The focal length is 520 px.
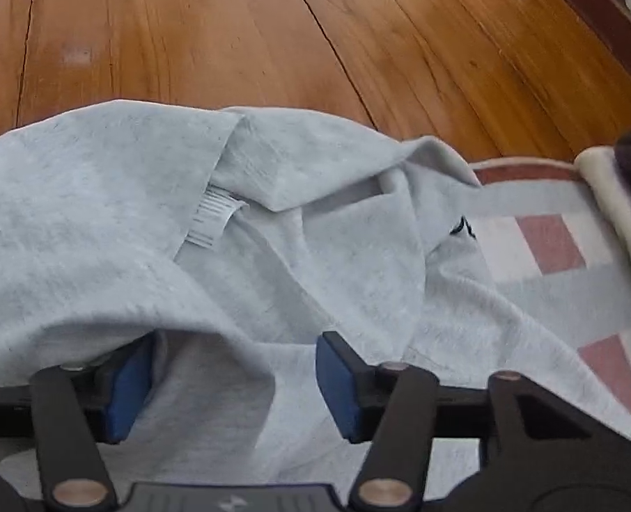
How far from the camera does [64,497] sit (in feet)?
0.195

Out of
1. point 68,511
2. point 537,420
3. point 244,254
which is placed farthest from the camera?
point 244,254

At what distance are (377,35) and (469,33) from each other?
0.557 feet

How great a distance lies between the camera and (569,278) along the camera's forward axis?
0.346 meters

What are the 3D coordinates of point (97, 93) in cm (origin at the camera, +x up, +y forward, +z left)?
(10.3, 29.3, 13.4)

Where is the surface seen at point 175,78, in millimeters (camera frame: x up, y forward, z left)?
(119, 325, 92)

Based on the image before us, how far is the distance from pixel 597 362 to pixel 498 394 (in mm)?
268

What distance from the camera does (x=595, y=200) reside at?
1.409 feet

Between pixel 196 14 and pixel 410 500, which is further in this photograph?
pixel 196 14

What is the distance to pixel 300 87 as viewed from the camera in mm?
370

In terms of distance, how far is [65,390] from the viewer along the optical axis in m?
0.089

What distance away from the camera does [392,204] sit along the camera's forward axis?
0.859 ft

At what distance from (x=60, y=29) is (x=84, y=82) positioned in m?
0.065

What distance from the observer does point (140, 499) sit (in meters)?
0.062

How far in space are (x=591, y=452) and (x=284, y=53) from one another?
375mm

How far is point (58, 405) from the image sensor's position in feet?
0.271

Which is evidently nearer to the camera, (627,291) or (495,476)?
(495,476)
